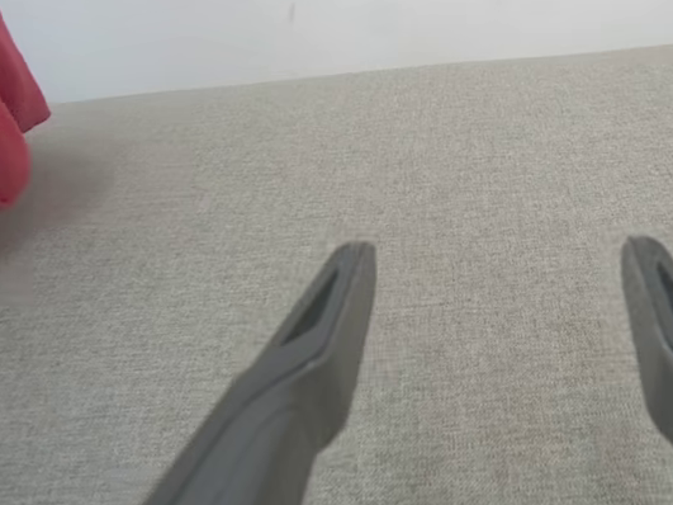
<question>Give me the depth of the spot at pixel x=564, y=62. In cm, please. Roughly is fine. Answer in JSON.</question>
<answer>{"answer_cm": 38}</answer>
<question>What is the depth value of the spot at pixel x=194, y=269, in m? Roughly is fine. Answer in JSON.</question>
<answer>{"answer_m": 0.27}</answer>
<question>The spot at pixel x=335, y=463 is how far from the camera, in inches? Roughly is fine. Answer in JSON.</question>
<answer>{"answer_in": 7}</answer>
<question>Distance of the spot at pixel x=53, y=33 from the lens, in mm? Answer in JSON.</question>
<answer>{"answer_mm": 647}</answer>
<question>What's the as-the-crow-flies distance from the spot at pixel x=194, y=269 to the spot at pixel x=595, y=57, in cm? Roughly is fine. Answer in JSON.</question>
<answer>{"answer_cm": 29}</answer>
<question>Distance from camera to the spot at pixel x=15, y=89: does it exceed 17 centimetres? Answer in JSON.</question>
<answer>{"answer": true}</answer>
